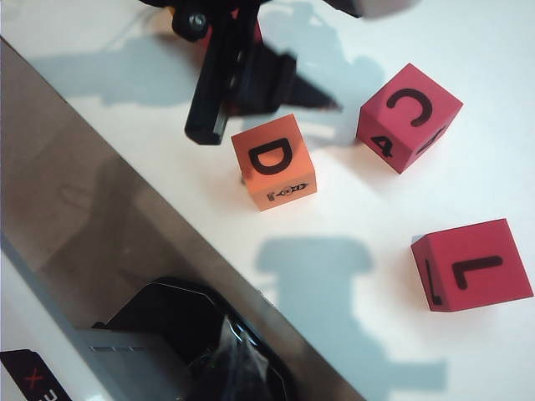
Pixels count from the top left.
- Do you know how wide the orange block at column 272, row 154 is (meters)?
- ~0.051 m.
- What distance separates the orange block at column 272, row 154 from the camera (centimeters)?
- ~28.0 cm.
